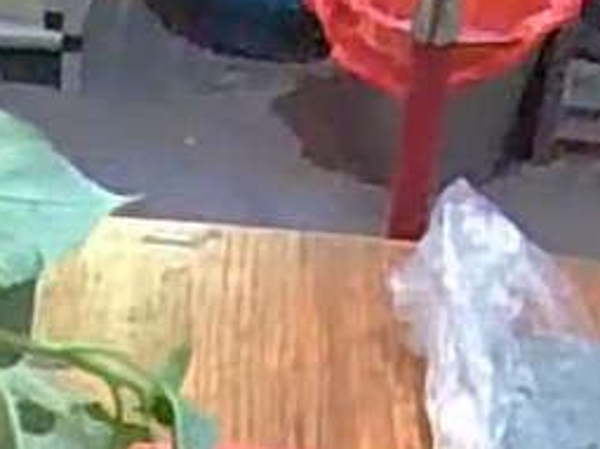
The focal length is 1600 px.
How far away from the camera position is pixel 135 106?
2093 mm

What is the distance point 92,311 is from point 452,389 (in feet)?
0.600

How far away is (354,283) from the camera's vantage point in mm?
814

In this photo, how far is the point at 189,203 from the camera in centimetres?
197.2

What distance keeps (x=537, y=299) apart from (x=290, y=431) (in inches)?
5.93

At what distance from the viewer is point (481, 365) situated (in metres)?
0.713

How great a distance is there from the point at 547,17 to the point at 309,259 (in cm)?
107.0

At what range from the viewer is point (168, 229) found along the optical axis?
84.0 cm

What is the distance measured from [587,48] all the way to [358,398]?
1.453 meters

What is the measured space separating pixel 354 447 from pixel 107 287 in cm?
16.1

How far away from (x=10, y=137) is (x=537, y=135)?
1.637 m

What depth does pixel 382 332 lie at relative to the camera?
77.6 centimetres

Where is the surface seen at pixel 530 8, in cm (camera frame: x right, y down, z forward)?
(27.7, -26.0, 190.9)

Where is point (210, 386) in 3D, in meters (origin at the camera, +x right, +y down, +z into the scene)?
(-0.041, 0.074, 0.731)

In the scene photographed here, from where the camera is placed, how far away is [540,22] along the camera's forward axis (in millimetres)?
1833

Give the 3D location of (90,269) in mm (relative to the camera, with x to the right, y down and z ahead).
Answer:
(-104, 22, 802)

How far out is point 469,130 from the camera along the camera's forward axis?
1.914m

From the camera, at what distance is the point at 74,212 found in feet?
1.378
